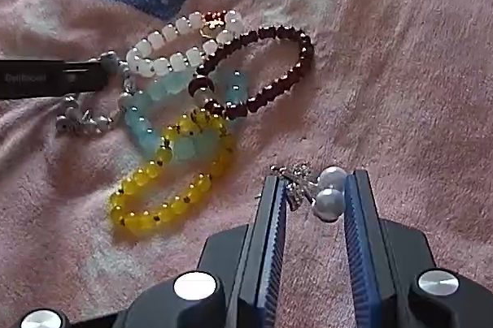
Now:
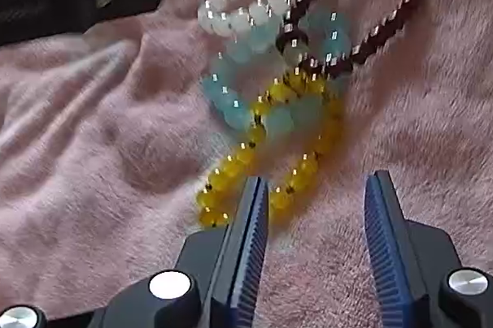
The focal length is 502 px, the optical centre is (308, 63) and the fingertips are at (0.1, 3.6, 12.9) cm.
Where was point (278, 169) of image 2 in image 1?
[178, 183]
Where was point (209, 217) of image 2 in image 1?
[118, 214]
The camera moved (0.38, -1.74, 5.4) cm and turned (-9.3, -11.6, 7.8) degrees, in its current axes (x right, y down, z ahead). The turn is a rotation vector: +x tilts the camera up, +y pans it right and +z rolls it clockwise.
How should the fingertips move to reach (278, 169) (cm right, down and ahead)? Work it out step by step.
Same point in image 1: (178, 183)
Lens distortion: too large to triangulate
Depth by eye ≈ 19.5 cm
Right of the camera = (x − centre x) × depth / focal length = (278 − 308) × 19.5 / 502 = -1.2 cm
Down from the camera = (y − centre y) × depth / focal length = (169 − 63) × 19.5 / 502 = 4.1 cm
Offset = (right, down, depth) − fingertips = (-1.2, 4.1, 19.5) − (0.1, 3.6, 12.9) = (-1.3, 0.5, 6.6) cm
Is that point where the fingertips would close? no
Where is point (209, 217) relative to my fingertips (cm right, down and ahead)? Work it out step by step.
Same point in image 1: (118, 214)
Lens distortion: too large to triangulate
Depth by eye ≈ 19.1 cm
Right of the camera ≈ -3.9 cm
Down from the camera ≈ 6.2 cm
Offset = (right, down, depth) − fingertips = (-3.9, 6.2, 19.1) − (0.1, 3.6, 12.9) = (-4.0, 2.6, 6.2) cm
Is that point where the fingertips would close? no
